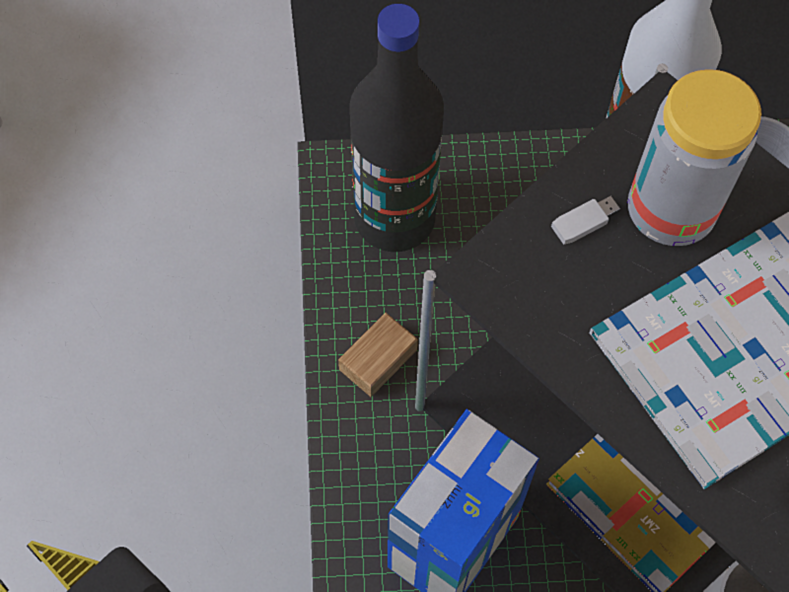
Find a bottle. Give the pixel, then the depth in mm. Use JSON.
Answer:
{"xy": [395, 139], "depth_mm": 1032}

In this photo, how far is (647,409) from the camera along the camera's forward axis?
86.0 cm

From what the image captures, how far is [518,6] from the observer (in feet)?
5.213

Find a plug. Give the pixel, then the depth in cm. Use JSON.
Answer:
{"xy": [584, 219], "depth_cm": 91.0}

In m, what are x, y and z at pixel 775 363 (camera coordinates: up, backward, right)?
(-0.045, -0.866, 0.252)

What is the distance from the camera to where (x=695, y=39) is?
3.406ft

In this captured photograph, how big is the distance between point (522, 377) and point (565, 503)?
0.118m

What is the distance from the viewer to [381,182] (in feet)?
3.582

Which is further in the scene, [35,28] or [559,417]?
[35,28]

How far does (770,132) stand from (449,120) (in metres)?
0.699

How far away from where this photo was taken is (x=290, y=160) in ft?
6.462

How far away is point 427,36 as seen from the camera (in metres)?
1.633

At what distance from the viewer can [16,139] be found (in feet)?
6.497

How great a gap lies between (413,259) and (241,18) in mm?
996

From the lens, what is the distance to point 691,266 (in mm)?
905

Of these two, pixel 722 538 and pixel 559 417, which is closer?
pixel 722 538

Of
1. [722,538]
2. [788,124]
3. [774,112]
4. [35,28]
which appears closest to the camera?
[722,538]

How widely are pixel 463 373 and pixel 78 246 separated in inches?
36.57

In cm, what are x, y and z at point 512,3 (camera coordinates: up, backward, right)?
(35.4, -158.3, 14.2)
